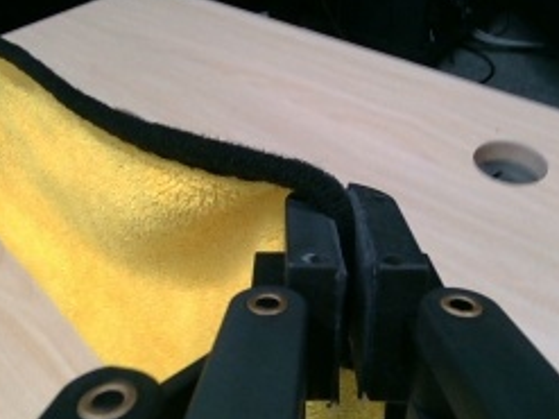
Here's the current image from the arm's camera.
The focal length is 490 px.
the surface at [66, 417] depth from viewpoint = 52 mm
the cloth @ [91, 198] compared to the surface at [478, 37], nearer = the cloth @ [91, 198]
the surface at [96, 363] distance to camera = 255 mm
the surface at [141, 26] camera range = 560 mm
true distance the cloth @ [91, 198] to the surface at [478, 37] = 2116 mm
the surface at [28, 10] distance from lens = 1134 mm
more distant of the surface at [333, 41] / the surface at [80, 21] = the surface at [80, 21]
